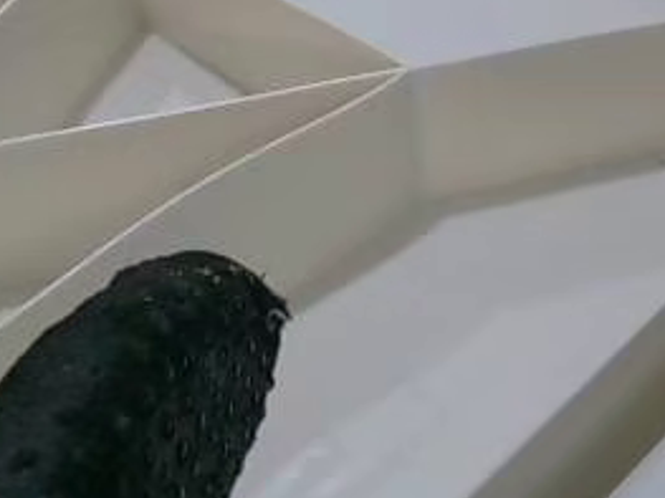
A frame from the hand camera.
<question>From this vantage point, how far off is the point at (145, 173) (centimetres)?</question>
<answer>20.0 cm</answer>
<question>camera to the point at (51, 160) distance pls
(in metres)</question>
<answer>0.198 m</answer>
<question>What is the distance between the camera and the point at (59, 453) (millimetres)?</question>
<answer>70 mm</answer>
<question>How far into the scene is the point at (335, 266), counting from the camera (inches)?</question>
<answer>7.8 in</answer>
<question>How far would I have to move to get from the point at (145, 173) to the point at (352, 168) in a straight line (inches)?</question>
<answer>1.5 in</answer>
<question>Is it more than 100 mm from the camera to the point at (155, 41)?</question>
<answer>yes</answer>
